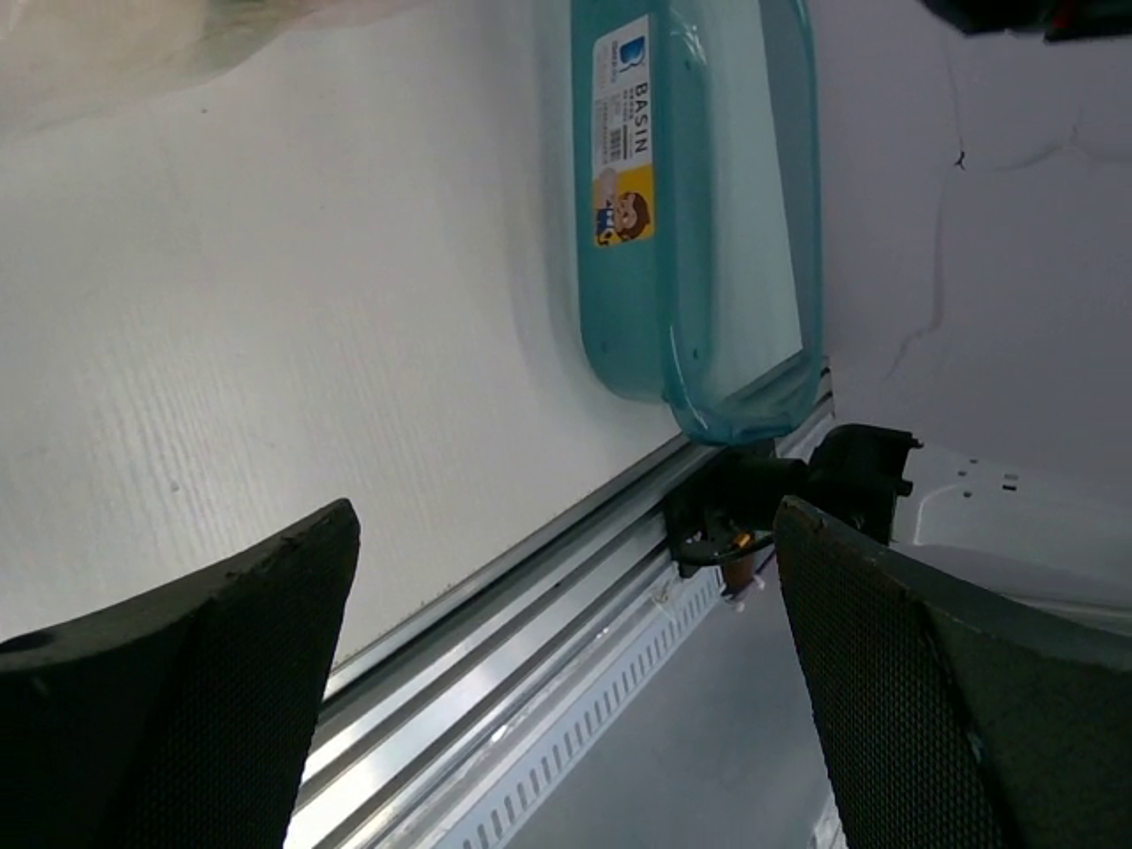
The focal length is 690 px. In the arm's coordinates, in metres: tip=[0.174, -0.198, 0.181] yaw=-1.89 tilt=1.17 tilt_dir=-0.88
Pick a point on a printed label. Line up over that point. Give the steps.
Printed label: pixel (619, 133)
Going straight down, the gripper lands at: (207, 484)
Offset right in the picture ≈ 0.210 m
Offset up in the picture ≈ 0.191 m
Picture right, in the arm's axes = (cos(yaw), sin(yaw)) = (cos(-1.89), sin(-1.89)) = (-0.314, -0.949)
Picture up, in the arm's axes = (-sin(yaw), cos(yaw)) = (0.949, -0.314)
Move = offset right × picture right + offset up × picture up = 0.210 × (-0.314, -0.949) + 0.191 × (0.949, -0.314) = (0.115, -0.259) m
Target = tip + move = (0.174, -0.198) + (0.115, -0.259) = (0.289, -0.457) m
Length of the move = √(0.115² + (-0.259)²) = 0.283 m
Lined up to begin with (within 0.02 m)? 0.283 ≥ 0.02, so no
